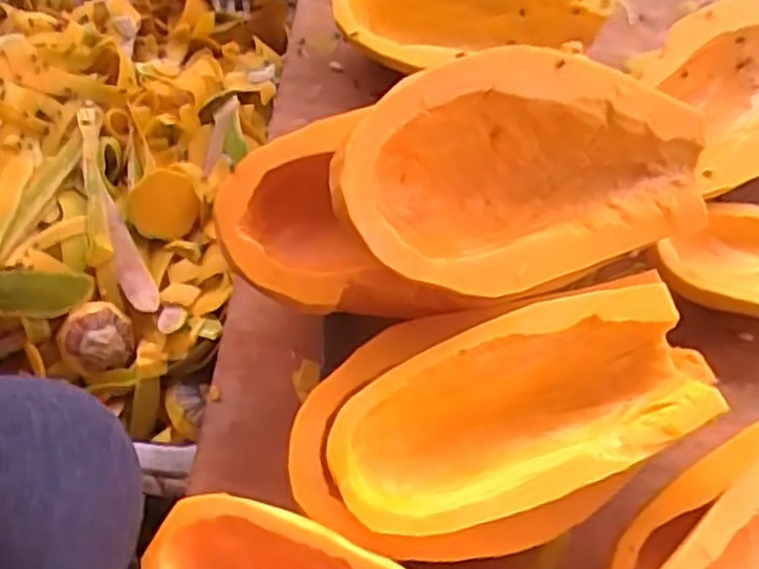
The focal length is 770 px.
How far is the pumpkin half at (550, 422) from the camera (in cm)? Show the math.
Endpoints: (329, 470), (679, 317)
Physical size ≈ 21.2 cm
Size in the image = √((679 − 329)² + (470 − 317)²) = 382 px
Depth = focal length × physical size ÷ size in the image = 770 × 21.2 ÷ 382 = 42.7 cm
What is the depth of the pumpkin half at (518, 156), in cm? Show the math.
Endpoints: (354, 228), (695, 110)
Physical size ≈ 22.2 cm
Size in the image = √((695 − 354)² + (228 − 110)²) = 361 px
Depth = focal length × physical size ÷ size in the image = 770 × 22.2 ÷ 361 = 47.4 cm
